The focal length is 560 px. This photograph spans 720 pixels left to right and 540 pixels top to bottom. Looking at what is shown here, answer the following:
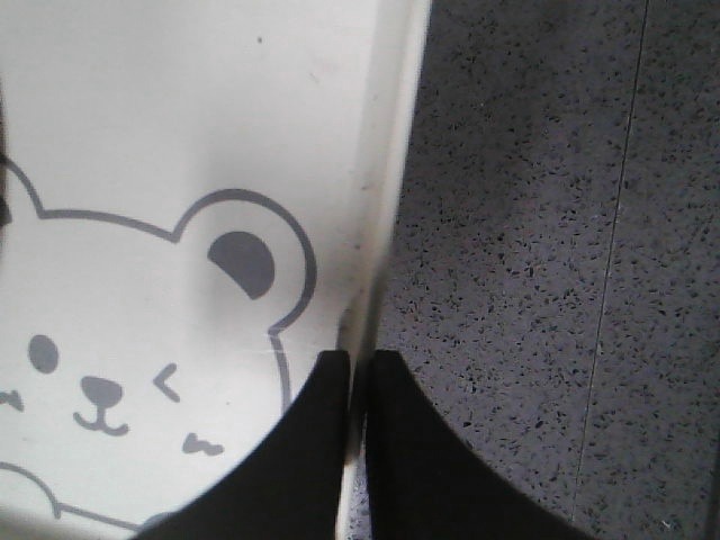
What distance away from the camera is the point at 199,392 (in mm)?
147

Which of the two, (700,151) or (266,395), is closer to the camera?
(266,395)

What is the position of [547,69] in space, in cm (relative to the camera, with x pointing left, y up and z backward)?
(-8.8, 8.6, -26.4)

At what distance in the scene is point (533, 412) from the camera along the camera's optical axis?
0.842 ft

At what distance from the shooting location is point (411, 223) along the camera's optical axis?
27.1cm

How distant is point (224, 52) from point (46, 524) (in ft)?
0.448

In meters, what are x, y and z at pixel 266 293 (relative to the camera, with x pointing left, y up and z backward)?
(0.024, -0.011, -0.142)

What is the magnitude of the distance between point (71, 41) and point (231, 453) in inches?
4.42

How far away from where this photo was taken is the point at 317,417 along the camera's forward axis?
0.087 meters

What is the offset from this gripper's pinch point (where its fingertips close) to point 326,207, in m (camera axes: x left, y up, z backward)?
(0.008, 0.041, -0.017)

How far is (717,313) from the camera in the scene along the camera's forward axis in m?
0.244

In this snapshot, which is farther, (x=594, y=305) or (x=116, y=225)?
(x=594, y=305)

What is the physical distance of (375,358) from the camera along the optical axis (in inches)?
4.38

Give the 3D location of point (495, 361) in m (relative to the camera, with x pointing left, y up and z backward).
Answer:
(-0.064, -0.052, -0.262)

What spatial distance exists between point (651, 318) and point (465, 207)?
0.096 m

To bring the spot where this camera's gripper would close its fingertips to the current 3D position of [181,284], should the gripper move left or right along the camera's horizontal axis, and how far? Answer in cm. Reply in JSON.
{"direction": "left", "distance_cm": 4.7}

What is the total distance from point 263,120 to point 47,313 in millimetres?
79

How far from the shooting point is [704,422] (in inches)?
9.53

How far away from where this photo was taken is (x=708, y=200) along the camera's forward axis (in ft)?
0.815

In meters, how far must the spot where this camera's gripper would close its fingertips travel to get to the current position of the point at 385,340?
0.151

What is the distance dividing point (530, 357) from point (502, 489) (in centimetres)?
19.9

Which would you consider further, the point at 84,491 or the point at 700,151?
the point at 700,151

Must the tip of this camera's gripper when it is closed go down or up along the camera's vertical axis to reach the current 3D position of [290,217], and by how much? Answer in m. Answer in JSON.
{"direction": "up", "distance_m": 0.038}

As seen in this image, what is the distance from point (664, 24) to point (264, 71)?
21.1cm

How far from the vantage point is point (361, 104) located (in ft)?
0.444
